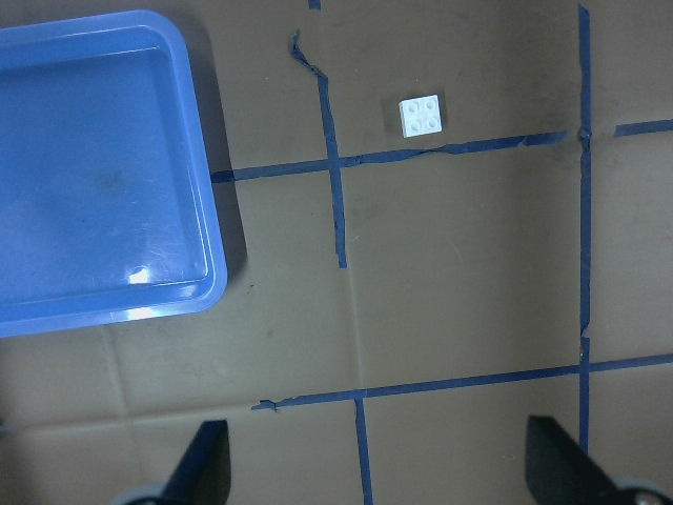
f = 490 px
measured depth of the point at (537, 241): 0.481 m
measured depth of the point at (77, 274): 0.479 m
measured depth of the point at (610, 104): 0.453 m
